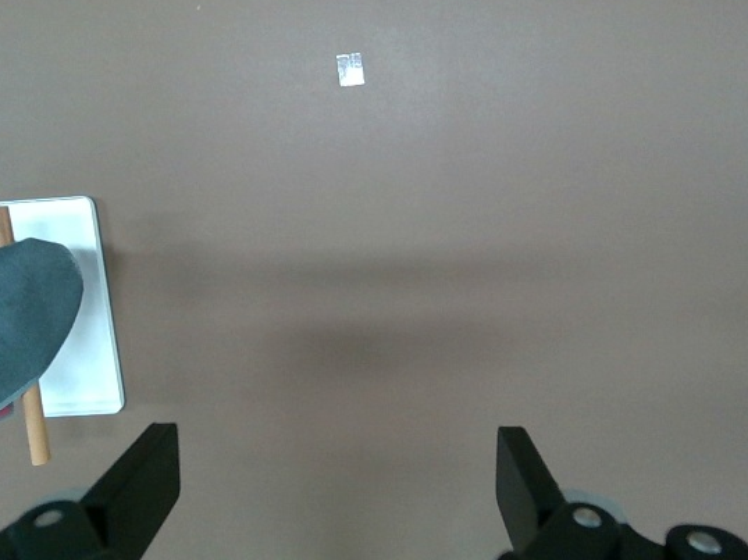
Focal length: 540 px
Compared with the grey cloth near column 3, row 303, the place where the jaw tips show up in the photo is lower.
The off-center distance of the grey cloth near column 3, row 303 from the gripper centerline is 11.9 in to the left.
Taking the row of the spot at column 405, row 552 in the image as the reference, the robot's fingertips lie above it.
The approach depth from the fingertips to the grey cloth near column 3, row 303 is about 11.2 in.
